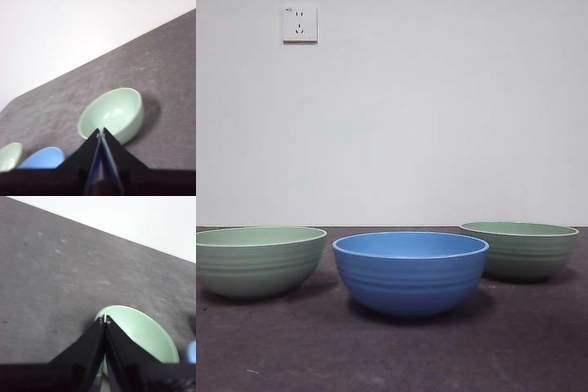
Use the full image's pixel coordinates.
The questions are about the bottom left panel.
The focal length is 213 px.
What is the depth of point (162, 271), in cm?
74.8
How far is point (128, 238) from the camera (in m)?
0.862
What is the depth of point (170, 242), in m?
0.914
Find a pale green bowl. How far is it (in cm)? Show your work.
Pixel: (143, 335)
Edge pixels: (105, 307), (177, 353)
Span in pixels = √((177 - 105)² + (353 - 307)²) = 85 px
True span ≈ 13.7 cm
Depth = focal length · true span / span in pixels = 213 · 13.7 / 85 = 34.3 cm
